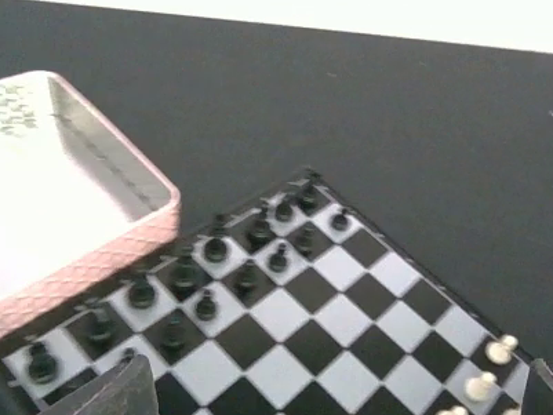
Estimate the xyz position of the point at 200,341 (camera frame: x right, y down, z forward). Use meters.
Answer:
(-0.047, 0.085, 0.349)

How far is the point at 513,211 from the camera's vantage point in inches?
19.96

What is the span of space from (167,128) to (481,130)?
341 millimetres

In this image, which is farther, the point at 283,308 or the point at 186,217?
the point at 186,217

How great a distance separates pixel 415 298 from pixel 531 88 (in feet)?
1.398

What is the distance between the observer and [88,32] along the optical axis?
1.897 ft

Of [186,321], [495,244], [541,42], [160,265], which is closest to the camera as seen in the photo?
[186,321]

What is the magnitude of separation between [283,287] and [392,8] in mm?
469

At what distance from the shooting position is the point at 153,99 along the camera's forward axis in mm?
523

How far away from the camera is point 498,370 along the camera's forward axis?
37.0 centimetres

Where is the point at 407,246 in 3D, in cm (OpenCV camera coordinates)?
(11.2, 3.3, 45.4)

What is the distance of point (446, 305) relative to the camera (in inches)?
15.76

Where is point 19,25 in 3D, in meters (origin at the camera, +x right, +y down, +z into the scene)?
(-0.253, -0.181, 0.564)

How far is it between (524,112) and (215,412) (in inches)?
20.47

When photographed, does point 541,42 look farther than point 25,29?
Yes

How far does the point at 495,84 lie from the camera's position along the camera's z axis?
0.664 meters

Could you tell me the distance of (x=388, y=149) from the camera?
1.754 ft

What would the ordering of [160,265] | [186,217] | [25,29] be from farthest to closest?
[25,29], [186,217], [160,265]

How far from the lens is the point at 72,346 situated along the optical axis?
1.097 feet

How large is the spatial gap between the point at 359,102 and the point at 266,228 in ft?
0.770

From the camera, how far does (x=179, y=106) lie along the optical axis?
1.711 ft

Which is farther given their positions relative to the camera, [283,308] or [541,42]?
[541,42]
